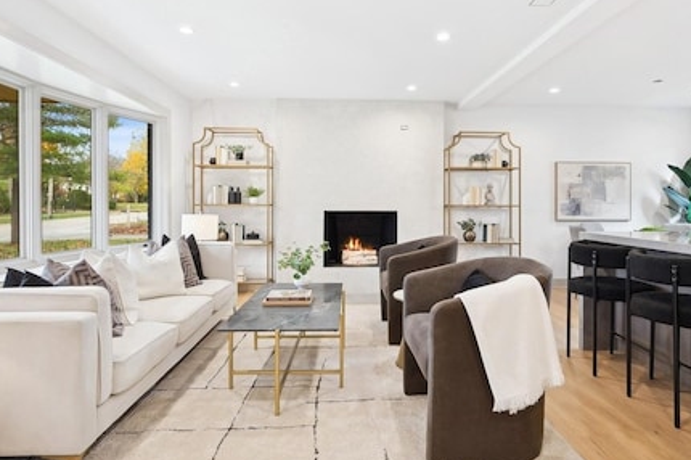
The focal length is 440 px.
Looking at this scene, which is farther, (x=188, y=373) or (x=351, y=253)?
(x=351, y=253)

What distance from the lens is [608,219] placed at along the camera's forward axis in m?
6.10

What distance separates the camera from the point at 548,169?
6.10 metres

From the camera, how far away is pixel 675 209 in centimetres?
595

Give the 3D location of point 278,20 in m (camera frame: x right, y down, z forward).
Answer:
(-0.49, -1.56, 3.21)

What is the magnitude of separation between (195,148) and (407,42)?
11.2 feet

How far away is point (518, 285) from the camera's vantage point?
6.41 ft

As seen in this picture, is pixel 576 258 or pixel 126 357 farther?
pixel 576 258

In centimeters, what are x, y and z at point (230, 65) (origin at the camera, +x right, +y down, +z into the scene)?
(-113, -164, 431)

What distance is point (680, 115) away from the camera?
6079mm

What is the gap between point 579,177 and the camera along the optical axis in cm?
608

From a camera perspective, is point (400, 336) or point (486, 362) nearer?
point (486, 362)

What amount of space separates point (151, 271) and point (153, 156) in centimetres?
231

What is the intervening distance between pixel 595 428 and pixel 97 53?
14.6ft

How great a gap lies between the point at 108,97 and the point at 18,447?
3.46 metres

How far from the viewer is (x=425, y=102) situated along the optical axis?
18.8 ft

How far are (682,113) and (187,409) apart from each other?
7240 mm

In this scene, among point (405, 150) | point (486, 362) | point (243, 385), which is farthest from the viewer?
point (405, 150)

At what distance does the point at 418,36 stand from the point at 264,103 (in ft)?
9.41

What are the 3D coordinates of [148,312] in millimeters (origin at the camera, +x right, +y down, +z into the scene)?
(-1370, 570, 3152)

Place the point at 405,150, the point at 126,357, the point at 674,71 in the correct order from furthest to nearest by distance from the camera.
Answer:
the point at 405,150, the point at 674,71, the point at 126,357

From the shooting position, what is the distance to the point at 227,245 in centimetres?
447

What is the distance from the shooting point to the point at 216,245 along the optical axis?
14.6ft
